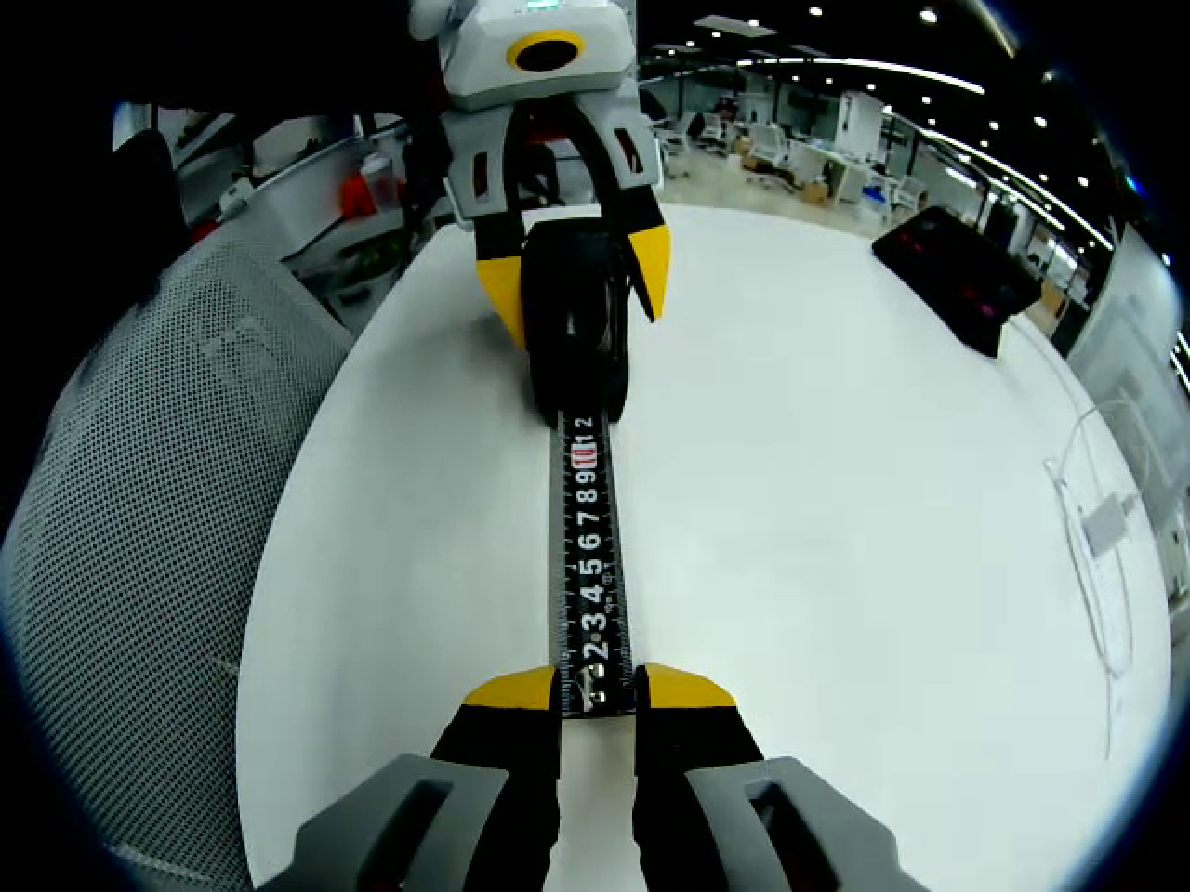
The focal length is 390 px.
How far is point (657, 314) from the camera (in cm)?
18.5
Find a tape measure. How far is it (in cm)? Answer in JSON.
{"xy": [592, 608], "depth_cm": 12.6}
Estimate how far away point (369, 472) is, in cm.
18.1
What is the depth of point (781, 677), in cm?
12.1
